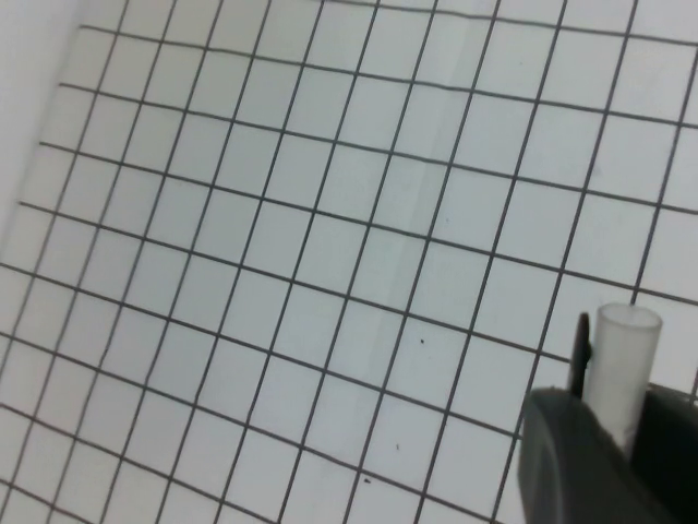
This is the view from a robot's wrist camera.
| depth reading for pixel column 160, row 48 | 50 cm |
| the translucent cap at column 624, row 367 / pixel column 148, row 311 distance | 40 cm |
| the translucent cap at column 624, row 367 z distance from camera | 11 cm |
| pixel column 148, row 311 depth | 47 cm |
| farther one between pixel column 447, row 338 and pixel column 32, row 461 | Pixel column 32, row 461 |
